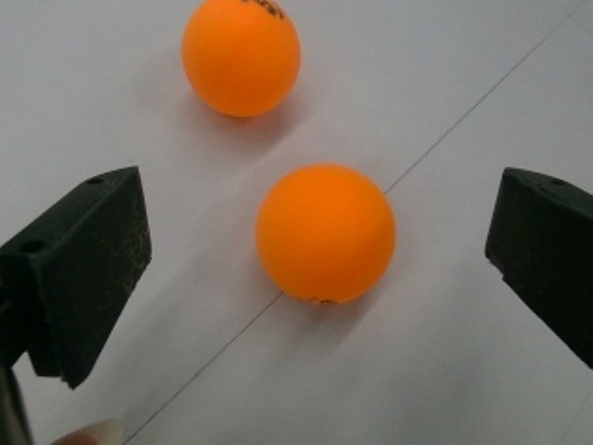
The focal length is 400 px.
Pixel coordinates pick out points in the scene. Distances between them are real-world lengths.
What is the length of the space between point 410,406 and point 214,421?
2.30 inches

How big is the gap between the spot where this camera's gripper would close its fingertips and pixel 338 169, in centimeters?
1.2

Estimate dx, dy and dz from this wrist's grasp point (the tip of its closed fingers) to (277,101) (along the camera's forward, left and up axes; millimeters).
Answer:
(29, 10, 37)

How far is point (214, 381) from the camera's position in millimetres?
118

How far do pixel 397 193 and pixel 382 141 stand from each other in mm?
22

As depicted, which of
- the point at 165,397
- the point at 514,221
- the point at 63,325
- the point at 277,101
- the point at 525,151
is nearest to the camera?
the point at 63,325

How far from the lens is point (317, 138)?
0.15m

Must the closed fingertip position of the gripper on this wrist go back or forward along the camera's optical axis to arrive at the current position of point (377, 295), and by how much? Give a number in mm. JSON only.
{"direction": "forward", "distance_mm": 25}

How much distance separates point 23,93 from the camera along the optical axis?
5.71 inches

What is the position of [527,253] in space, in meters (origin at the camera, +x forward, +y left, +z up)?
(0.086, -0.049, -0.007)

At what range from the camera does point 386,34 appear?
177 millimetres

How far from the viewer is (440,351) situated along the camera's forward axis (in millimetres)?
129

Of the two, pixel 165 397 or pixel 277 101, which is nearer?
pixel 165 397

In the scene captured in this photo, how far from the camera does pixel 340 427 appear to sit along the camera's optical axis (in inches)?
4.61

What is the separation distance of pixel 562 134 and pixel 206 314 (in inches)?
6.31

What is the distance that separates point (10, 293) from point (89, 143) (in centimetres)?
9.0

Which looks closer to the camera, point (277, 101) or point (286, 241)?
point (286, 241)

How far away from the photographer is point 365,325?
0.423 feet

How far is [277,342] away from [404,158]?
0.08 meters

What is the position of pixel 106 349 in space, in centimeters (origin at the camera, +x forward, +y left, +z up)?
(11.7, 5.6, -3.7)

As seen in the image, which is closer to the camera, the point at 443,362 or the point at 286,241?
the point at 286,241

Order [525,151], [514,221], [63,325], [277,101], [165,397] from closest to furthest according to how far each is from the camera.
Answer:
[63,325] → [514,221] → [165,397] → [277,101] → [525,151]

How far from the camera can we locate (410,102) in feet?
0.54

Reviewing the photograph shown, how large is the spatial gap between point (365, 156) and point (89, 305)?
0.359 feet

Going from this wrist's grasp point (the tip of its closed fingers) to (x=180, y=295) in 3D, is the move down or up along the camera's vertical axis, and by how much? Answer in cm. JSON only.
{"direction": "down", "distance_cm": 2.8}

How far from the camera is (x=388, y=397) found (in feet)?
0.40

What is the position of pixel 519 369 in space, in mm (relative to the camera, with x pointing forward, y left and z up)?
(130, -72, -48)
